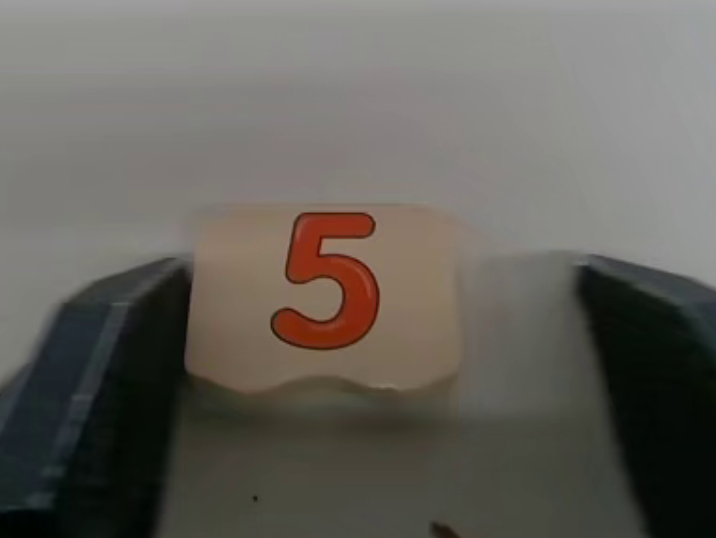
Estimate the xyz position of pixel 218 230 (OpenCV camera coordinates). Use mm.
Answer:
(-20, -5, 105)

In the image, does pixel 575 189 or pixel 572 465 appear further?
pixel 575 189

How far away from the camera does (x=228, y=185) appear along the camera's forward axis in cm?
11.1

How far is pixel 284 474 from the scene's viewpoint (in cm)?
9.1

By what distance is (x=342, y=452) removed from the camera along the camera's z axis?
0.093 metres

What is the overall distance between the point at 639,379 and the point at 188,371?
2.18 inches

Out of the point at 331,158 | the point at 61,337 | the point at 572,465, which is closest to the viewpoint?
the point at 61,337

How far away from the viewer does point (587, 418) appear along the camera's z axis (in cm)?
9.7

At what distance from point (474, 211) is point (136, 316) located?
5.4 centimetres

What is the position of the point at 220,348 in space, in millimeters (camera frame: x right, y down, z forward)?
(-18, 10, 95)

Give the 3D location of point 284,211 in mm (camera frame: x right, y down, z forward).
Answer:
(-11, -8, 108)

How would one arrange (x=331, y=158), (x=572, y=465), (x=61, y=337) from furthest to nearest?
1. (x=331, y=158)
2. (x=572, y=465)
3. (x=61, y=337)

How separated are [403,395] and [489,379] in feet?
0.039

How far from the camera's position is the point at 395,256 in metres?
0.105

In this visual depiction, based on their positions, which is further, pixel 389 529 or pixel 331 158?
pixel 331 158

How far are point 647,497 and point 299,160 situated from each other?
0.216 ft

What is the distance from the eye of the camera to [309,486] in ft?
0.298

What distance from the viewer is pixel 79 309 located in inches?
3.15

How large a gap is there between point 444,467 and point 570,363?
0.074 feet

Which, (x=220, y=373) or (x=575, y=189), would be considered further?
(x=575, y=189)

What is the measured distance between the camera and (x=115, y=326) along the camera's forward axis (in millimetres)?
77

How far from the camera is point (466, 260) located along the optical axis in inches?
4.22

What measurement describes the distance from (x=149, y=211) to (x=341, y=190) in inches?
1.14
